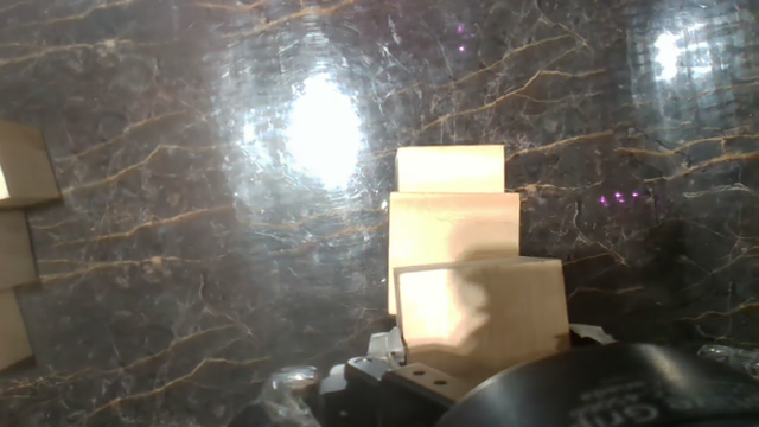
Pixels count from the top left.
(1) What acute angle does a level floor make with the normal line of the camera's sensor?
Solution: about 87°
